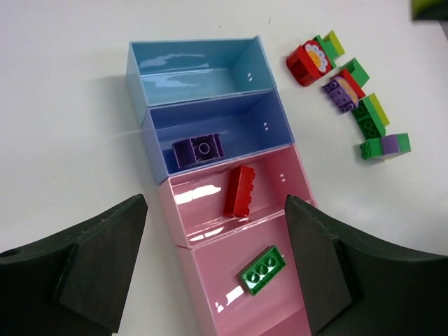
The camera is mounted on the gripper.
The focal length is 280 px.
Question: Would turning the camera right swing it toward or away from the purple brick at <389, 141>?
Answer: toward

Question: Reading across the image the way English is read, which one comes earlier, the purple brick at <389, 141> or the green brick at <269, 262>?
Answer: the green brick

Question: Reading the photo row by row from the top, which of the purple brick at <389, 141> or the green brick at <269, 262> would you reach first?
Answer: the purple brick

